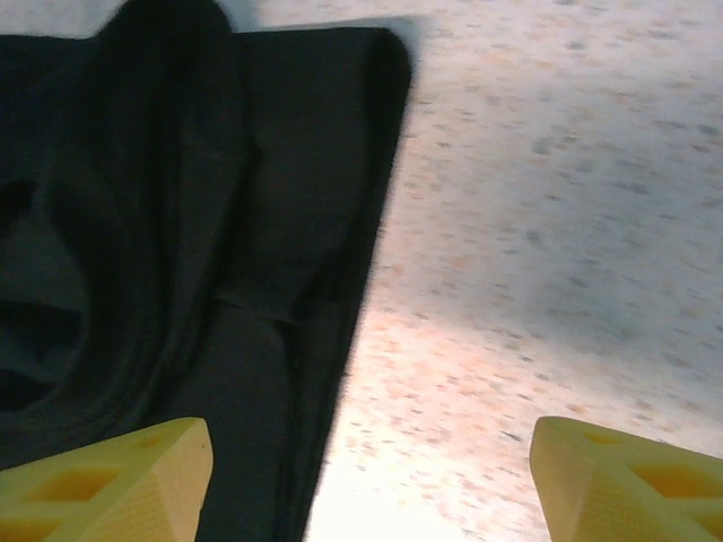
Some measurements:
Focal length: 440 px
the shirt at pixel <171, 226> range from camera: 17.9 cm.
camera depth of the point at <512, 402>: 14.8 cm.
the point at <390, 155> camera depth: 17.1 cm.
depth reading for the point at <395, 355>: 16.7 cm.
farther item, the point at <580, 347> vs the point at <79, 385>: The point at <79, 385>.
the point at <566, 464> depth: 7.9 cm.
